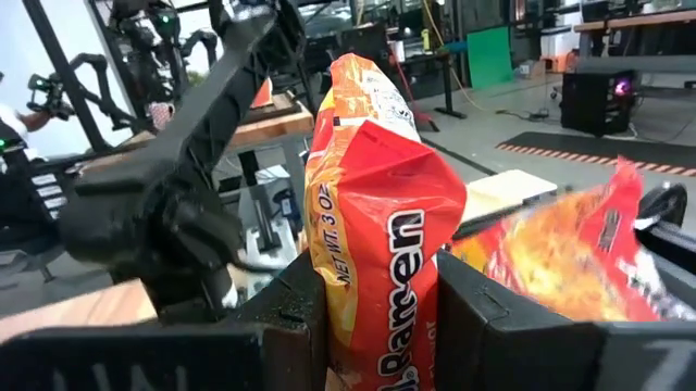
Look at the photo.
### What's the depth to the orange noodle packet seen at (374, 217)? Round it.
7 centimetres.

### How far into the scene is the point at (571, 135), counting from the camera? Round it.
288 centimetres.

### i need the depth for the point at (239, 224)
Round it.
28 centimetres.

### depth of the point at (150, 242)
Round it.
22 centimetres.

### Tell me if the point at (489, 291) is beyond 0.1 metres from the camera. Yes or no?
No.

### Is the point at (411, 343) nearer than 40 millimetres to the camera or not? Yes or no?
No.

